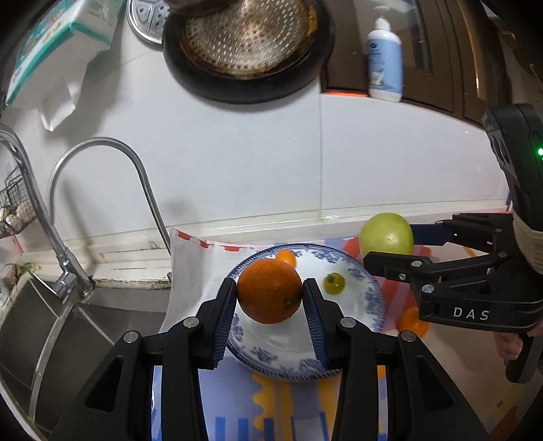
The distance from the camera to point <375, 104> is 0.242 metres.
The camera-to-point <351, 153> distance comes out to 0.287 metres.
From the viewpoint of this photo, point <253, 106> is 0.246 metres away.
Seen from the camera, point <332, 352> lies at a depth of 0.062 metres.
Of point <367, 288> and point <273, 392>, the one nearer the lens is point <273, 392>.
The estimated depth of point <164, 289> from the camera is 0.317 metres.
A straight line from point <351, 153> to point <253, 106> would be 0.161 metres long.
